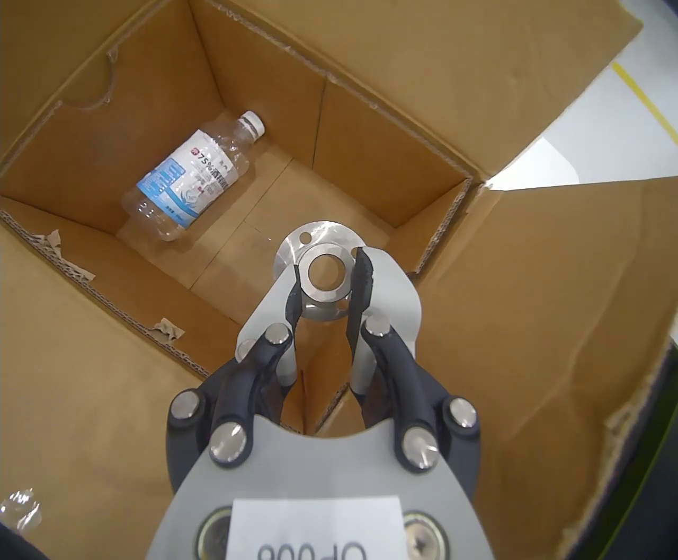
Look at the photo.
How far away from the viewer does the spot at pixel (582, 280) sit in centimetres?
The camera is 11.1 centimetres from the spot at pixel (582, 280).
I want the depth gap: how far behind the spot at pixel (56, 110) is the spot at pixel (404, 224) in centimetres?
By about 13.6 centimetres.
Report the depth value at the spot at pixel (500, 398). Measure in centimetres.
It's about 11.0 centimetres away.
Estimate the true distance between the spot at pixel (402, 26) and the spot at pixel (56, 110). Measure in centimetres.
~26.0 centimetres
